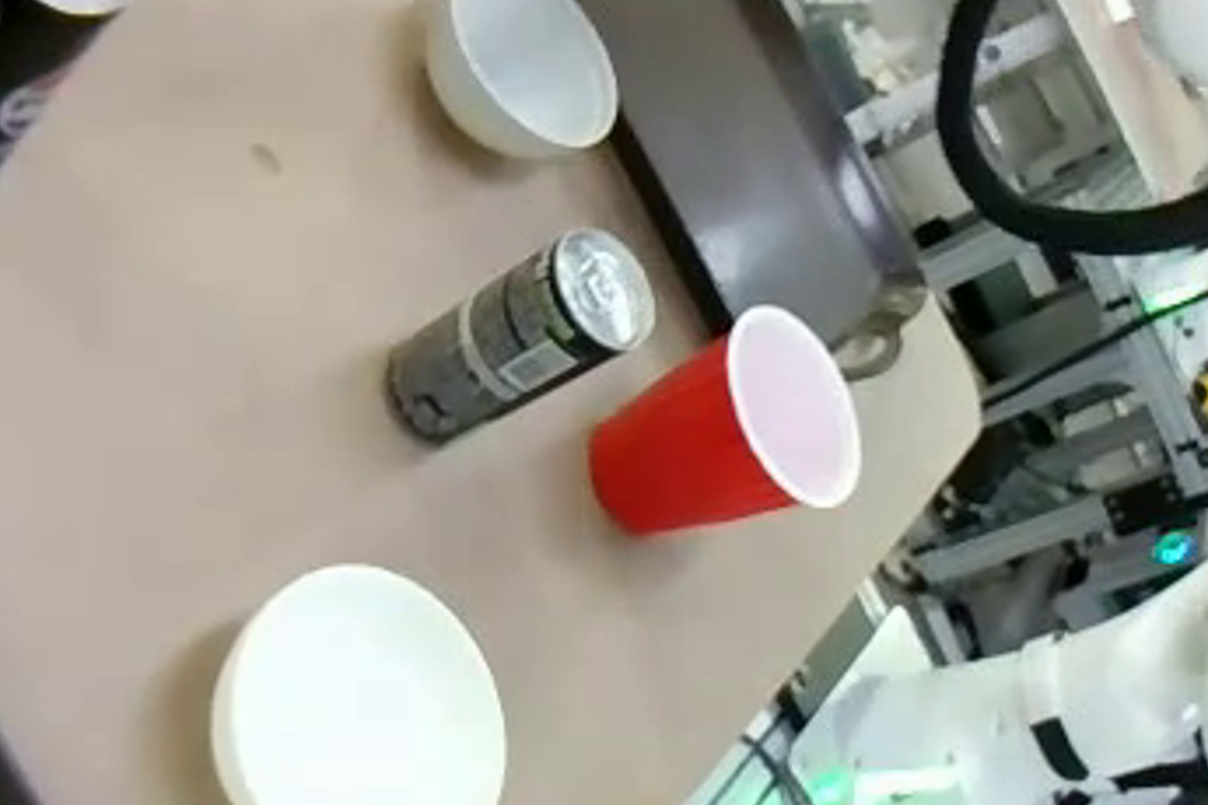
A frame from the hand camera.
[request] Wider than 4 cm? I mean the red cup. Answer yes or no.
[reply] yes
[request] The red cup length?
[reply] approx. 12.8 cm
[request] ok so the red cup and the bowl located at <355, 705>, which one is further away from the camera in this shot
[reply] the red cup
